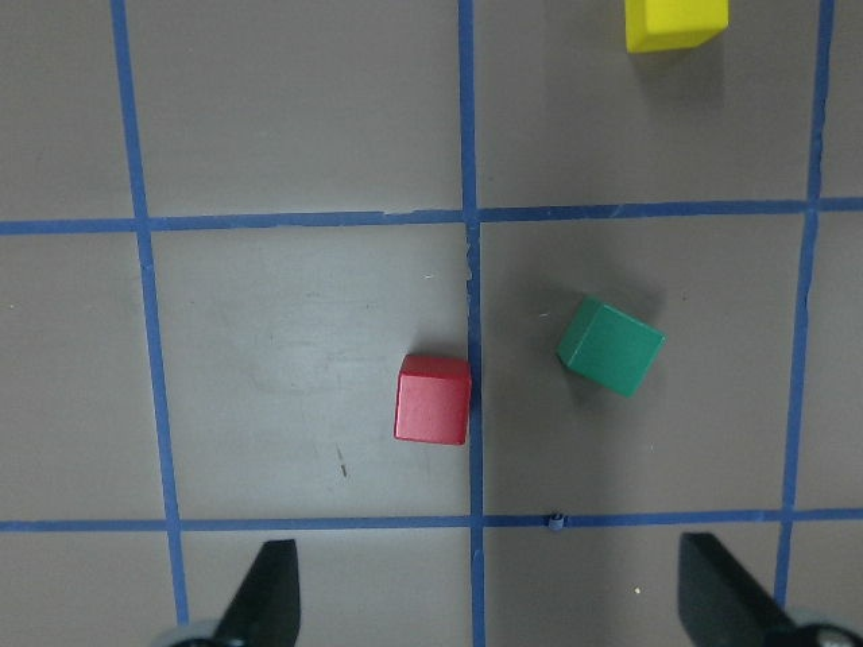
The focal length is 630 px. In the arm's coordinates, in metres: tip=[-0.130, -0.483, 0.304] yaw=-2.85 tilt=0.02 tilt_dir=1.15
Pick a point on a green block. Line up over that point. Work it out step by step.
Green block: pixel (612, 349)
Going straight down, the gripper lands at: (461, 348)
Error right in the picture ~ 0.099 m
Error up in the picture ~ 0.006 m
Picture right, in the arm's axes = (cos(yaw), sin(yaw)) = (cos(-2.85), sin(-2.85)) = (-0.958, -0.287)
Picture up, in the arm's axes = (-sin(yaw), cos(yaw)) = (0.287, -0.958)
Move = error right * picture right + error up * picture up = 0.099 * (-0.958, -0.287) + 0.006 * (0.287, -0.958) = (-0.093, -0.034) m
Goal = tip + move = (-0.130, -0.483) + (-0.093, -0.034) = (-0.223, -0.517) m
Length of the move = sqrt((-0.093)**2 + (-0.034)**2) = 0.099 m
Already lined up (within 0.02 m)? 0.099 >= 0.02, so no
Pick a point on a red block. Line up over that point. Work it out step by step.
Red block: pixel (433, 398)
Going straight down, the gripper lands at: (461, 348)
Error right in the picture ~ -0.020 m
Error up in the picture ~ -0.025 m
Picture right, in the arm's axes = (cos(yaw), sin(yaw)) = (cos(-2.85), sin(-2.85)) = (-0.958, -0.287)
Picture up, in the arm's axes = (-sin(yaw), cos(yaw)) = (0.287, -0.958)
Move = error right * picture right + error up * picture up = -0.020 * (-0.958, -0.287) + (-0.025) * (0.287, -0.958) = (0.012, 0.030) m
Goal = tip + move = (-0.130, -0.483) + (0.012, 0.030) = (-0.118, -0.453) m
Length of the move = sqrt(0.012**2 + 0.030**2) = 0.032 m
Already lined up (within 0.02 m)? 0.032 >= 0.02, so no
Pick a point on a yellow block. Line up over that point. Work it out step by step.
Yellow block: pixel (661, 26)
Going straight down, the gripper lands at: (461, 348)
Error right in the picture ~ 0.123 m
Error up in the picture ~ 0.205 m
Picture right, in the arm's axes = (cos(yaw), sin(yaw)) = (cos(-2.85), sin(-2.85)) = (-0.958, -0.287)
Picture up, in the arm's axes = (-sin(yaw), cos(yaw)) = (0.287, -0.958)
Move = error right * picture right + error up * picture up = 0.123 * (-0.958, -0.287) + 0.205 * (0.287, -0.958) = (-0.059, -0.232) m
Goal = tip + move = (-0.130, -0.483) + (-0.059, -0.232) = (-0.189, -0.715) m
Length of the move = sqrt((-0.059)**2 + (-0.232)**2) = 0.239 m
Already lined up (within 0.02 m)? 0.239 >= 0.02, so no
